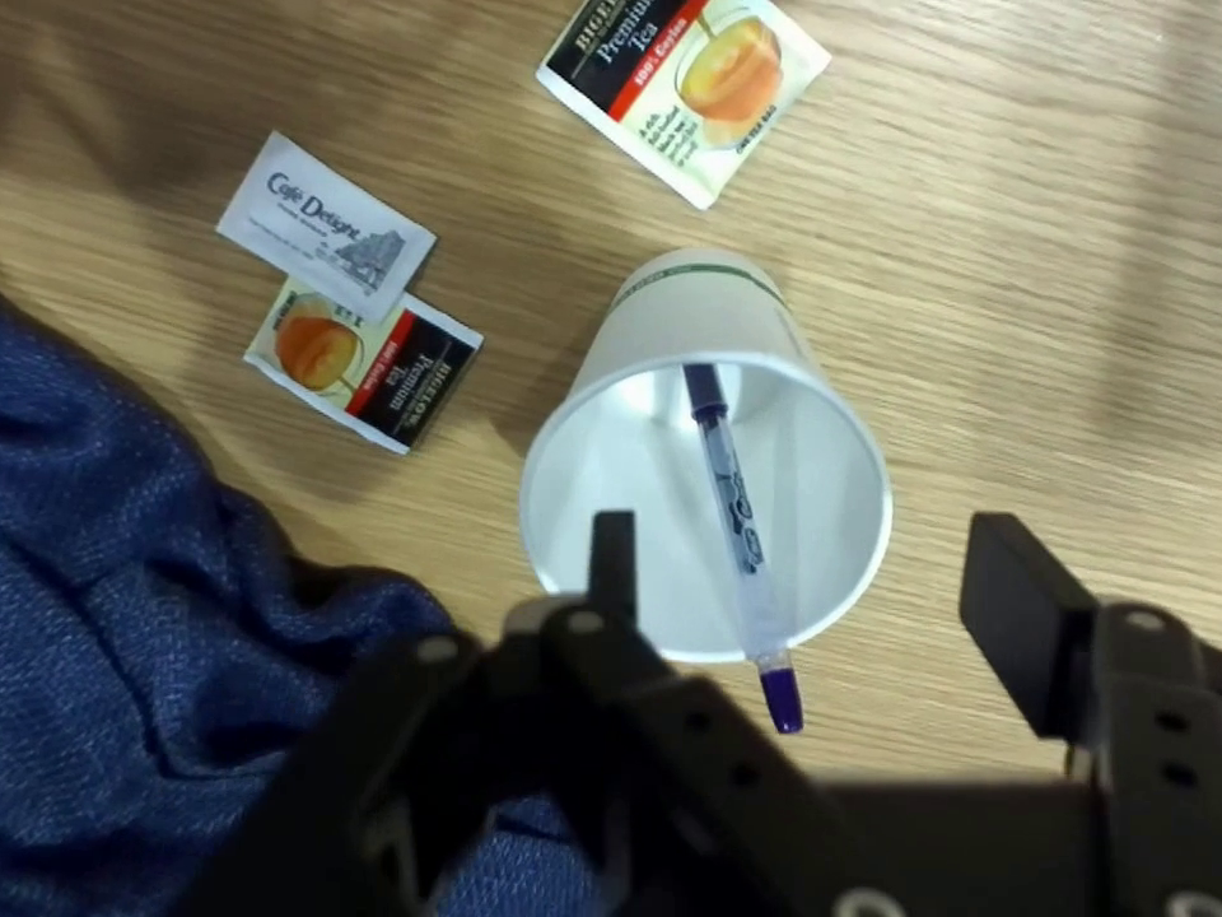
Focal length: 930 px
The white paper packet at x=301, y=218 and the pen at x=759, y=625: which one is nearer to the camera?
It looks like the pen is nearer.
Tell me the distance from the camera to the white cup at x=698, y=310. (Unit: centimetres)
Depth: 22.3 cm.
The white paper packet at x=301, y=218 width in centimetres?
Best guess: 3.5 cm.
